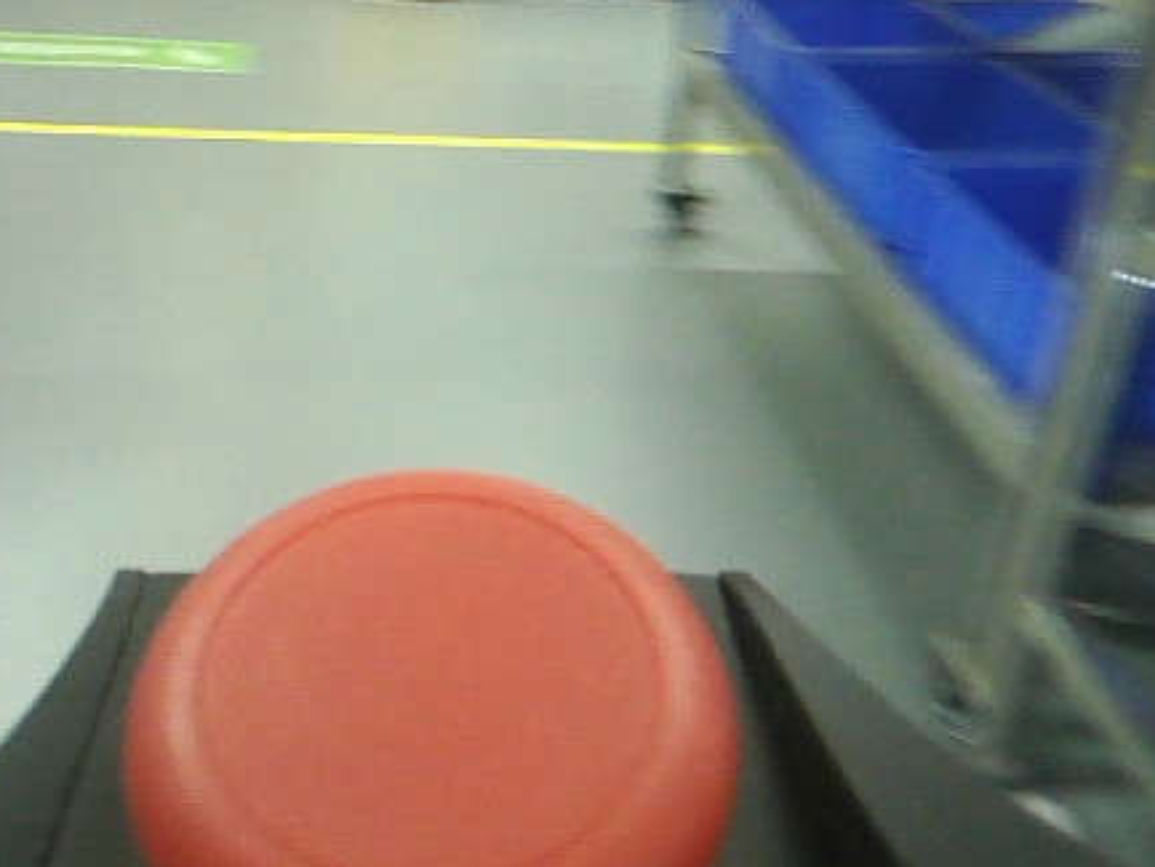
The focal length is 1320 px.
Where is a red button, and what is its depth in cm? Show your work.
Pixel: (433, 740)
Opposite edges: (126, 736), (734, 736)
Size in pixels = 734 - 126 = 608 px
True size ~ 3.7 cm
Distance = focal length * true size / size in pixels = 1320 * 3.7 / 608 = 8.0 cm
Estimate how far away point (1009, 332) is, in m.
1.519
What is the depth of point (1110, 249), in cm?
121.7
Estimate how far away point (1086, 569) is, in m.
1.323
